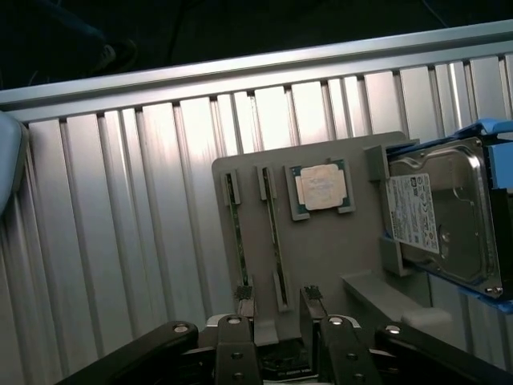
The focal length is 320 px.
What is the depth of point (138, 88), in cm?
33.4
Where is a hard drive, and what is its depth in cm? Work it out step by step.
Position in the image: (450, 204)
Opposite edges: (449, 138), (449, 279)
Size in the image = 279 - 138 = 141 px
True size ≈ 10.1 cm
Distance = focal length × true size / size in the image = 320 × 10.1 / 141 = 22.9 cm
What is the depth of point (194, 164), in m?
0.33
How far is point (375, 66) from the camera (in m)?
0.34
